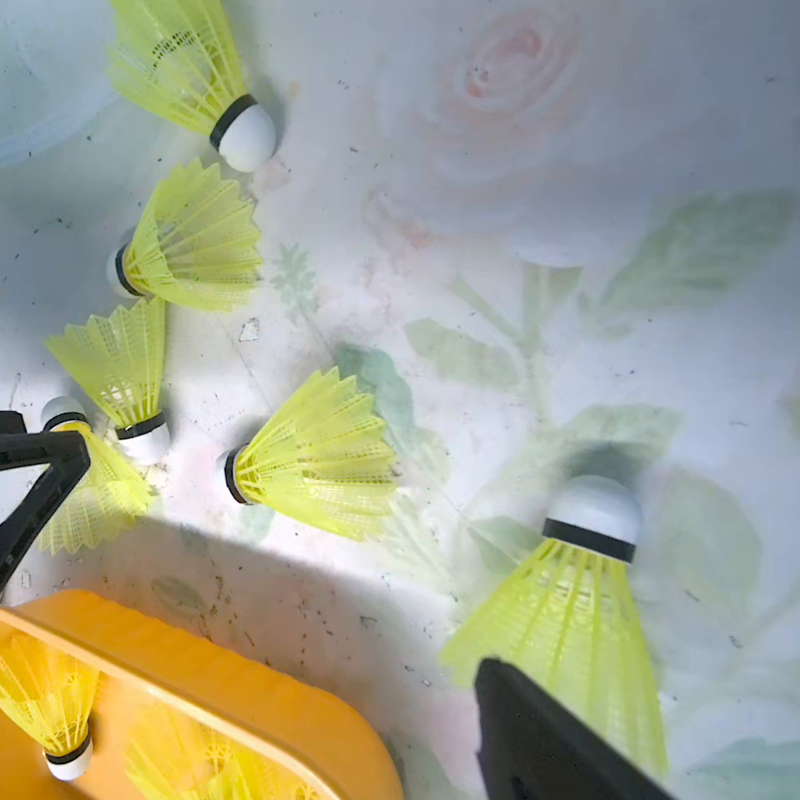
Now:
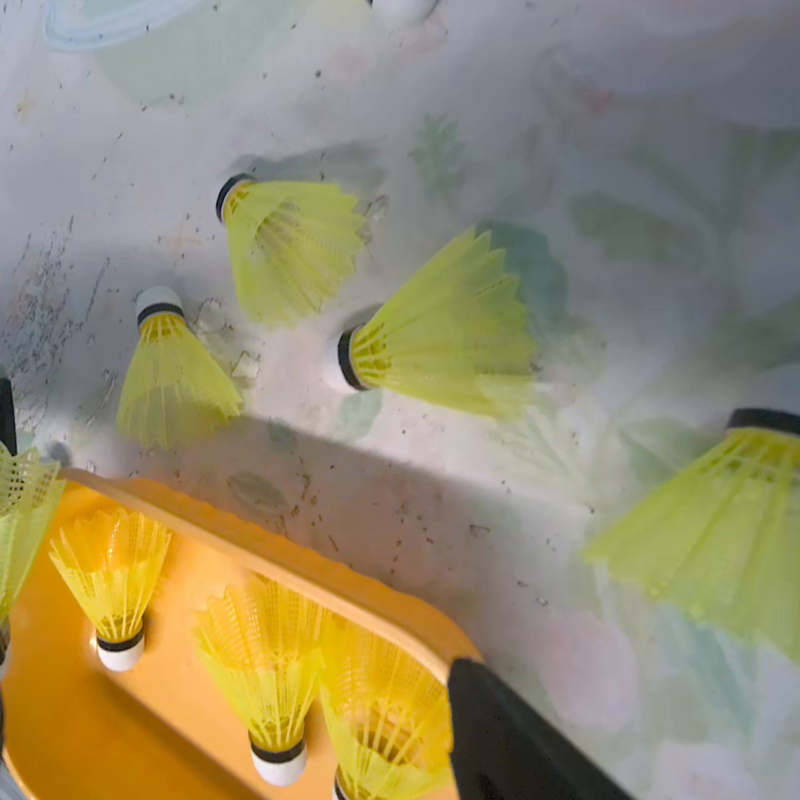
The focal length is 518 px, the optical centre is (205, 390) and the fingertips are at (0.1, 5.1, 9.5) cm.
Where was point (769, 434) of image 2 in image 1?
[568, 547]
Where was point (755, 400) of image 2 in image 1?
[558, 513]
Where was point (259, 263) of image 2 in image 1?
[155, 377]
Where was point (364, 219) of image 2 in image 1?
[241, 339]
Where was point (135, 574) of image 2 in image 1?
[70, 693]
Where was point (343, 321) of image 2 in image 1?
[234, 433]
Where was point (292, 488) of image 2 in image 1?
[208, 589]
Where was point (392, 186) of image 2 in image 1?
[260, 309]
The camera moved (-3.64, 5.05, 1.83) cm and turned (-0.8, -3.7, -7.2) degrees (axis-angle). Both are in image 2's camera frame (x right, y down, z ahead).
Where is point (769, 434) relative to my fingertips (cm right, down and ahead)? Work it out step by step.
In image 1: (568, 547)
Lens distortion: small
Without the rotation = (568, 547) rotated by (0.8, 3.7, 7.2) degrees = (595, 595)
Parallax in x = 595 − 769 = -174 px
Pixels from centre = 595 − 205 = 390 px
Depth = (focal length × move right − pixels from centre × move ahead) ÷ parallax = (518 × (-3.64) − 390 × 1.83) ÷ (-174) = (-1885.52 − 713.7) ÷ (-174) = -2599.22 ÷ (-174) = 14.9 cm
Right of the camera = (x − centre x) × depth ÷ focal length = (769 − 205) × 14.9 ÷ 518 = 16.2 cm
Down from the camera = (y − centre y) × depth ÷ focal length = (434 − 390) × 14.9 ÷ 518 = 1.3 cm
From the fingertips = (right, down, depth) − fingertips = (16.2, 1.3, 14.9) − (0.1, 5.1, 9.5) = (16.1, -3.8, 5.4) cm
Between the fingers? no
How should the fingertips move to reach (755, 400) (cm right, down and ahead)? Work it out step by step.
In image 1: (558, 513)
Lens distortion: small
Without the rotation = (558, 513) rotated by (0.8, 3.7, 7.2) degrees = (589, 558)
Parallax in x = 589 − 755 = -166 px
Pixels from centre = 589 − 205 = 384 px
Depth = (focal length × move right − pixels from centre × move ahead) ÷ parallax = (518 × (-3.64) − 384 × 1.83) ÷ (-166) = (-1885.52 − 702.72) ÷ (-166) = -2588.24 ÷ (-166) = 15.6 cm
Right of the camera = (x − centre x) × depth ÷ focal length = (755 − 205) × 15.6 ÷ 518 = 16.6 cm
Down from the camera = (y − centre y) × depth ÷ focal length = (400 − 390) × 15.6 ÷ 518 = 0.3 cm
From the fingertips = (right, down, depth) − fingertips = (16.6, 0.3, 15.6) − (0.1, 5.1, 9.5) = (16.5, -4.8, 6.1) cm
Between the fingers? no
